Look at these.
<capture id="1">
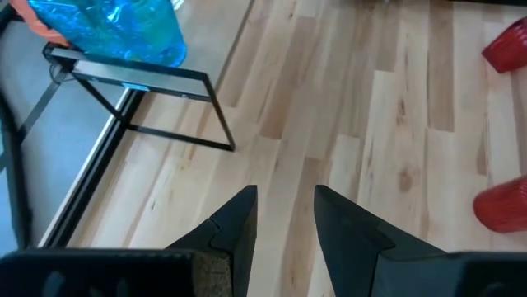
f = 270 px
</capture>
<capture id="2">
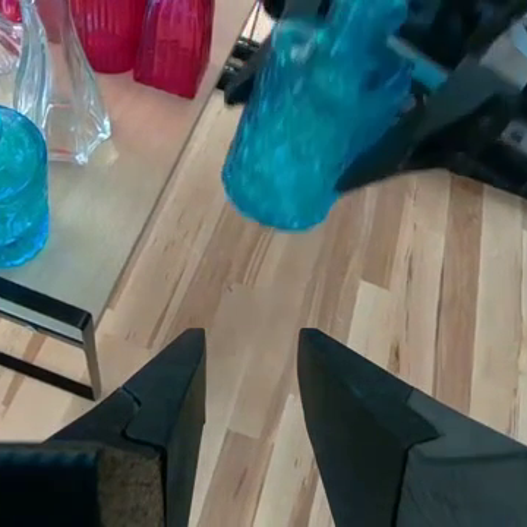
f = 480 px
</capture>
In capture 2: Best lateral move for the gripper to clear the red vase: right.
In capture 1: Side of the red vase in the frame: right.
